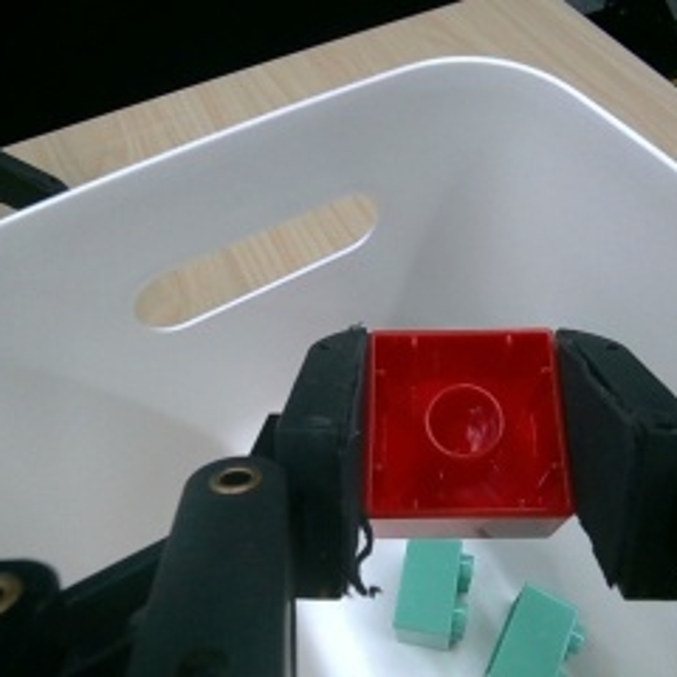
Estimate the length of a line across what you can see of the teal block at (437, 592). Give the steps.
Actual size ≈ 2.1 cm
Edges: (402, 587), (463, 597)
Size in the image = √((463 - 402)² + (597 - 587)²) = 62 px
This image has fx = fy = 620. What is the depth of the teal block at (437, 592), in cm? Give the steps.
Depth = focal length × actual size / size in the image = 620 × 2.1 / 62 = 21.0 cm
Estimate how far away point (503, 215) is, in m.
0.21
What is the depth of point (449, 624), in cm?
20.2
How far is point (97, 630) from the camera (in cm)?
6.2
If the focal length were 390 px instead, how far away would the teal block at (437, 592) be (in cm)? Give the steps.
Depth = focal length × actual size / size in the image = 390 × 2.1 / 62 = 13.2 cm
